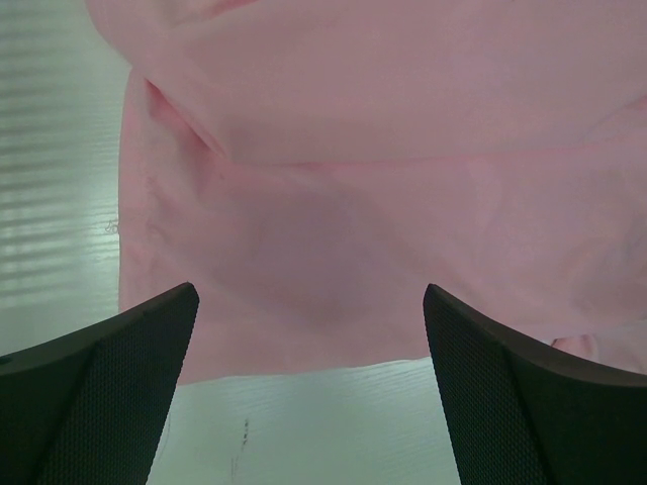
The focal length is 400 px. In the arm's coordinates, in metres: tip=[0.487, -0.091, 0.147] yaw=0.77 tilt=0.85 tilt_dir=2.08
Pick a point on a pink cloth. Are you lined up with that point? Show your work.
Pink cloth: at (331, 157)
Going straight down, the gripper lands at: (263, 257)
Error right in the picture ≈ 0.048 m
Error up in the picture ≈ 0.071 m
Picture right, in the arm's axes = (cos(yaw), sin(yaw)) = (cos(0.77), sin(0.77)) = (0.718, 0.696)
Picture up, in the arm's axes = (-sin(yaw), cos(yaw)) = (-0.696, 0.718)
Move = error right · picture right + error up · picture up = 0.048 · (0.718, 0.696) + 0.071 · (-0.696, 0.718) = (-0.015, 0.084) m
Goal = tip + move = (0.487, -0.091) + (-0.015, 0.084) = (0.472, -0.007) m
Distance to move = √((-0.015)² + 0.084²) = 0.085 m
Lined up (within 0.02 m)? 0.085 ≥ 0.02, so no
